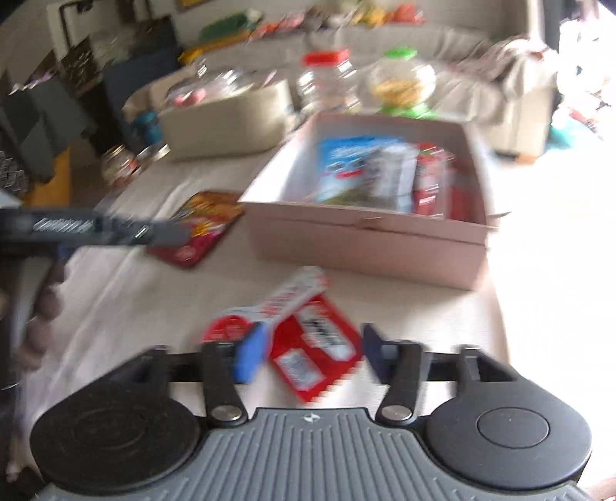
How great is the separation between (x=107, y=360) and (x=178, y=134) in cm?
39.3

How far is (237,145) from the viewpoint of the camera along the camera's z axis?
42.8 cm

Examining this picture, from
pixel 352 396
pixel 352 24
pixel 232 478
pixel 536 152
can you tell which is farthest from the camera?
pixel 352 24

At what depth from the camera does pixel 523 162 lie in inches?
51.55

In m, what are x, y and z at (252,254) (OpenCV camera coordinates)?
(-0.060, -0.007, 0.280)

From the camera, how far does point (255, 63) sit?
1.760 m

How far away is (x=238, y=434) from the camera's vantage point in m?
0.048

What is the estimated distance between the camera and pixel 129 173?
75.4 centimetres

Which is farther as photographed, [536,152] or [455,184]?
[536,152]

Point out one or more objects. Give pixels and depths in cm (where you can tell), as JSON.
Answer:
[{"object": "red snack packet", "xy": [319, 347], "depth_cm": 18.9}, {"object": "blue packet", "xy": [361, 170], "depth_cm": 27.1}, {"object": "green-lidded jar", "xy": [400, 81], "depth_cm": 31.7}, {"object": "red-lidded jar", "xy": [327, 77], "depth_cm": 34.7}, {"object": "beige bin", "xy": [223, 123], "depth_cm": 40.1}, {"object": "white-and-red packet", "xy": [292, 297]}]

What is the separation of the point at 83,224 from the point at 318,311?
165mm

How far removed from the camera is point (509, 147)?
1.273 metres

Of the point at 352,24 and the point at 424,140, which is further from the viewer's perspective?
the point at 352,24

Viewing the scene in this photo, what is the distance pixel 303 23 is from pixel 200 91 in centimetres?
181.9

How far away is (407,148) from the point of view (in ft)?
0.892

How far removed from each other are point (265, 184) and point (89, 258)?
296mm

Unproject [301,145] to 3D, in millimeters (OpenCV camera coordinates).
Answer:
(-14, -138, 321)

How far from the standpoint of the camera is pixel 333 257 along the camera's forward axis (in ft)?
0.793
